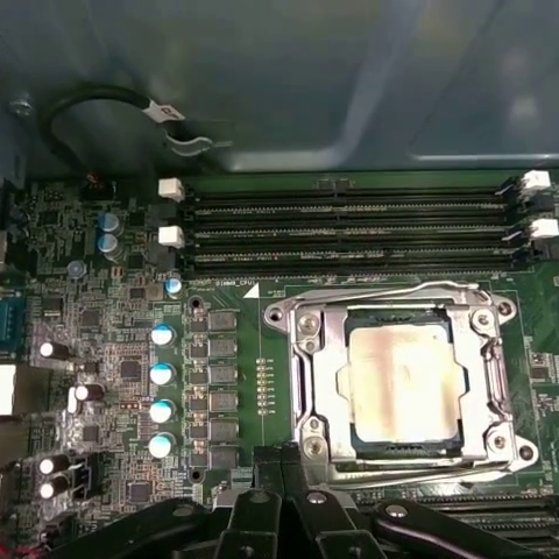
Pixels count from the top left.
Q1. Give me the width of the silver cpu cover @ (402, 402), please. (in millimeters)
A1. 82 mm

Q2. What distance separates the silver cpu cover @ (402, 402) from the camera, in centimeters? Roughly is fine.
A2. 17 cm

